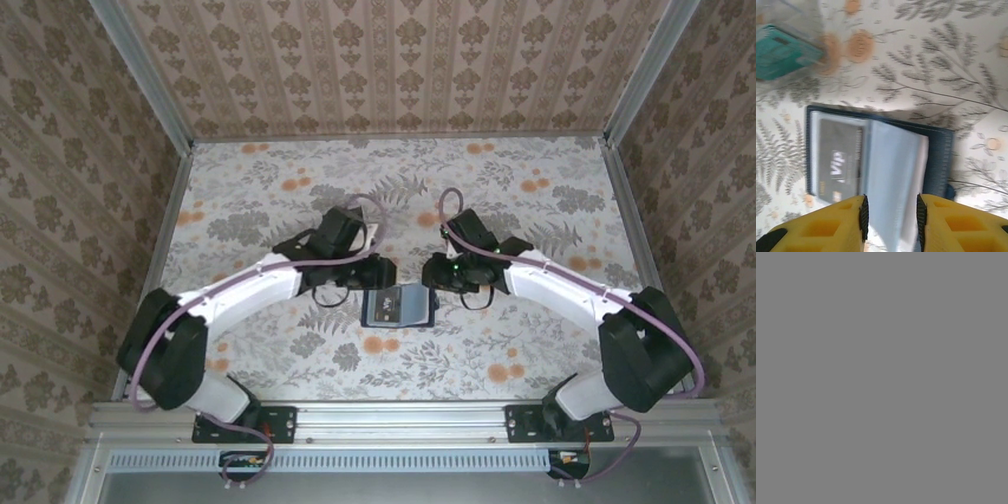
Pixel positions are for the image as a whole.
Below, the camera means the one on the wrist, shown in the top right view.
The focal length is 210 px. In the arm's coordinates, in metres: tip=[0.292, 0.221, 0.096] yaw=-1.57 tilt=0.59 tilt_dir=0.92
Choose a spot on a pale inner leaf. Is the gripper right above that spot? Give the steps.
Pale inner leaf: pixel (896, 173)
Going straight down, the gripper lands at: (933, 165)
Offset right in the picture ≈ -0.025 m
Offset up in the picture ≈ -0.007 m
Picture right, in the arm's axes = (cos(yaw), sin(yaw)) = (cos(-1.57), sin(-1.57)) = (0.001, -1.000)
Picture up, in the arm's axes = (-sin(yaw), cos(yaw)) = (1.000, 0.001)
Move = offset right × picture right + offset up × picture up = -0.025 × (0.001, -1.000) + (-0.007) × (1.000, 0.001) = (-0.007, 0.025) m
Target = tip + move = (0.292, 0.221) + (-0.007, 0.025) = (0.285, 0.246) m
Distance to move = √((-0.007)² + 0.025²) = 0.026 m
Lined up (within 0.02 m)? 0.026 ≥ 0.02, so no
